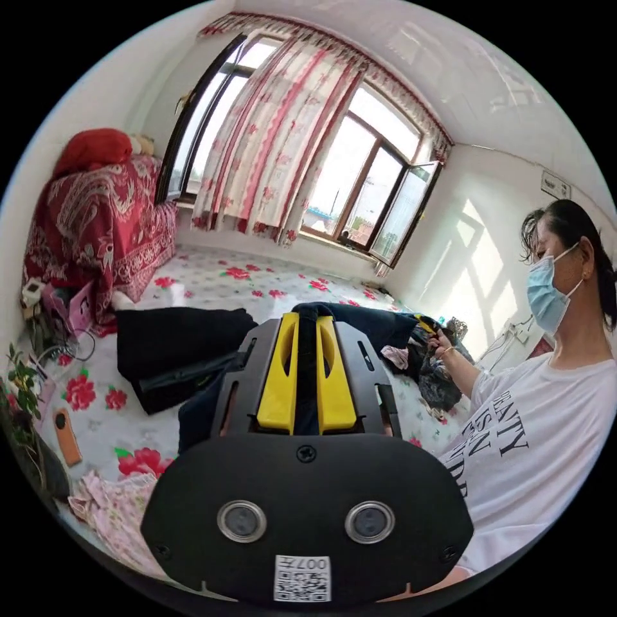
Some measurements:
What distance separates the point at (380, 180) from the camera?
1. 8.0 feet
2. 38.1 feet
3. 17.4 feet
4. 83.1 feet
1
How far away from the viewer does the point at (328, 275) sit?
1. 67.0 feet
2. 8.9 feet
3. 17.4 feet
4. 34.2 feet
2
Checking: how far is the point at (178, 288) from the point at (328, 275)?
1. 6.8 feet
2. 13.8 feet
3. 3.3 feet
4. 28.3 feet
1
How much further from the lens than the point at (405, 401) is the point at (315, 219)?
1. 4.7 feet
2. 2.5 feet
1
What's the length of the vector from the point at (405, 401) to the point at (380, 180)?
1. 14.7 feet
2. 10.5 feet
2
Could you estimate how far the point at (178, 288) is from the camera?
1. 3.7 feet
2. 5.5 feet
1
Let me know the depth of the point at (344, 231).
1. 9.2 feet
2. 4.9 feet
1
